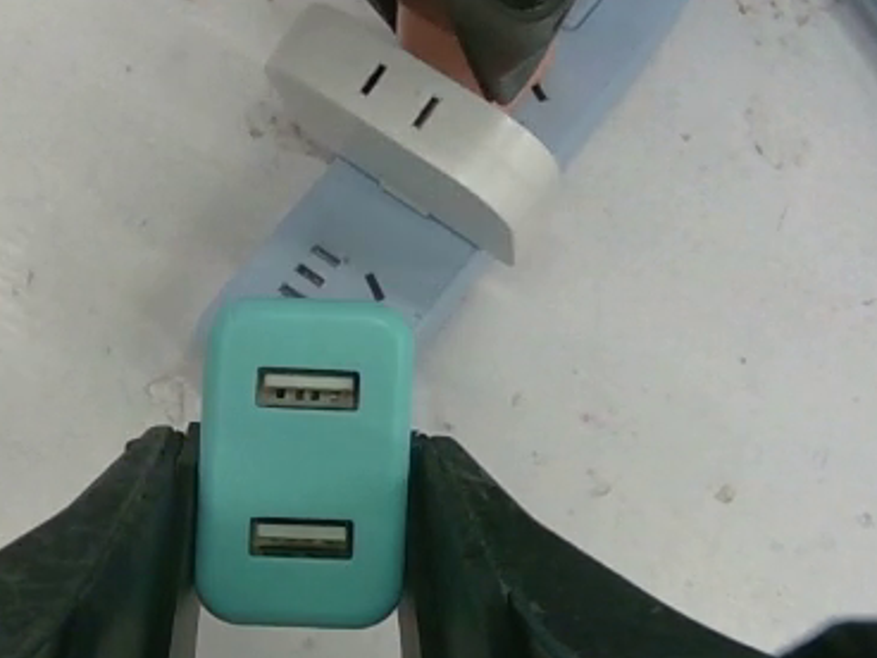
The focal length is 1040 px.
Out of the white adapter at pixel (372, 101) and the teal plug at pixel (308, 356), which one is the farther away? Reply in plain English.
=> It's the white adapter.
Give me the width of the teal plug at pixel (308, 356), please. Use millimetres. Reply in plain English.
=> I'd estimate 26 mm.
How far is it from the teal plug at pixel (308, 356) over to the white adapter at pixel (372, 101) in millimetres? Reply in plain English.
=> Roughly 87 mm in a straight line.
